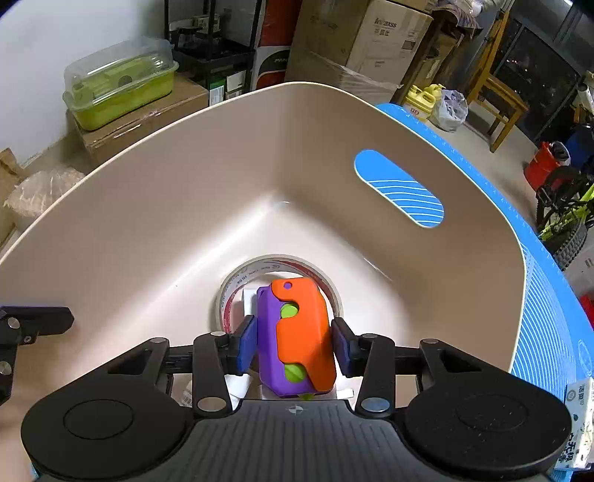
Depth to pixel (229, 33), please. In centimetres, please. Approx. 71.8 centimetres.
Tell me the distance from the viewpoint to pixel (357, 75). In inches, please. Approx. 27.3 inches.
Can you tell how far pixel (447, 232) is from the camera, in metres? Approx. 0.186 metres.
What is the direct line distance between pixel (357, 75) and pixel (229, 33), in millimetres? Approx. 491 millimetres.
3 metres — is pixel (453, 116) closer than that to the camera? Yes.
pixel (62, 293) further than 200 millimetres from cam No.
